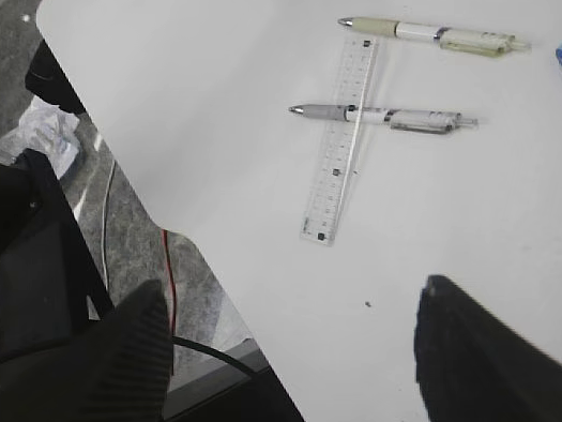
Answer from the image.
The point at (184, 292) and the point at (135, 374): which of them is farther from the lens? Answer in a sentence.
As for the point at (184, 292) and the point at (135, 374), the farther away is the point at (184, 292).

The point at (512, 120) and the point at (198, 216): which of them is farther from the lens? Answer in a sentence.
As for the point at (512, 120) and the point at (198, 216), the farther away is the point at (198, 216).

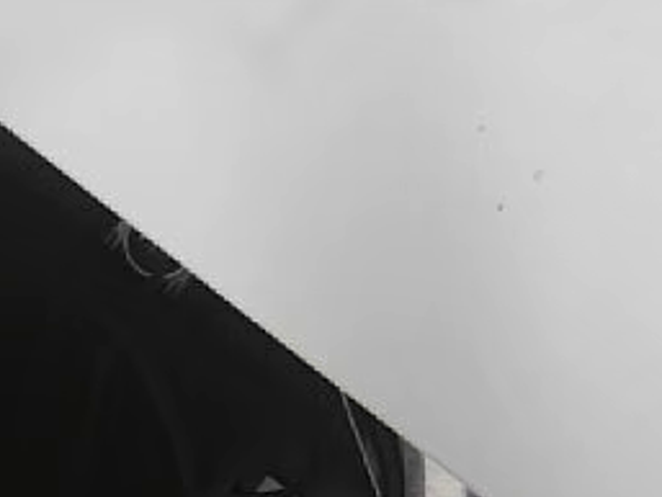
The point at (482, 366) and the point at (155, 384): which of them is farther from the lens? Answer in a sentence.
As for the point at (482, 366) and the point at (155, 384), the farther away is the point at (155, 384).

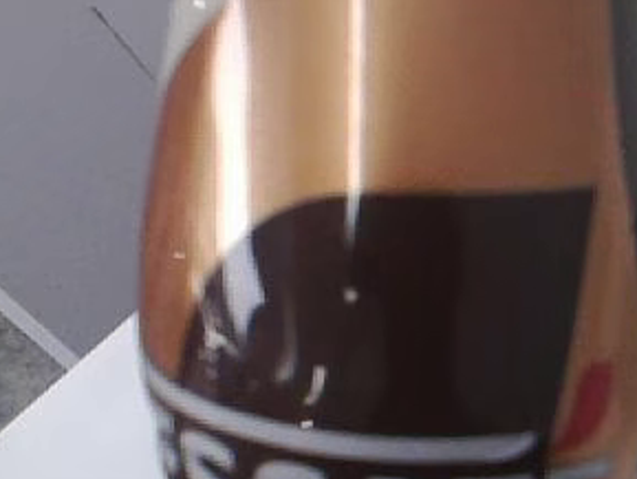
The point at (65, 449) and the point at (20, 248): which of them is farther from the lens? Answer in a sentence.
As for the point at (65, 449) and the point at (20, 248), the farther away is the point at (20, 248).

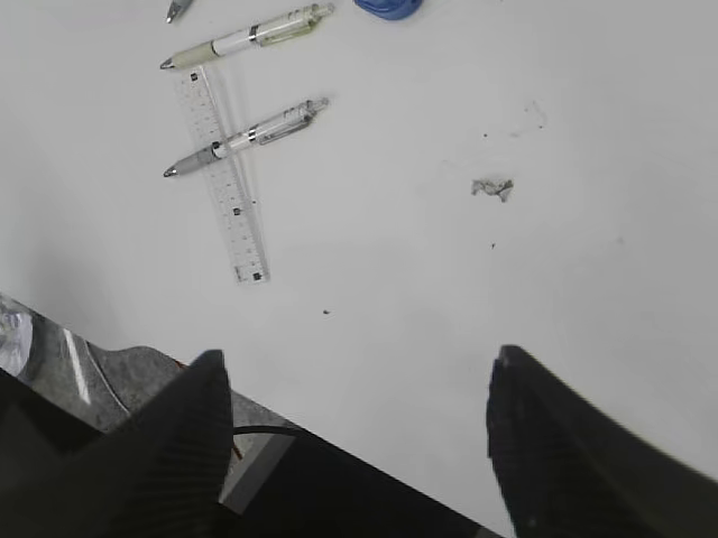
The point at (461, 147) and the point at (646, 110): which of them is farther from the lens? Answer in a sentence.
As for the point at (461, 147) and the point at (646, 110), the farther away is the point at (461, 147).

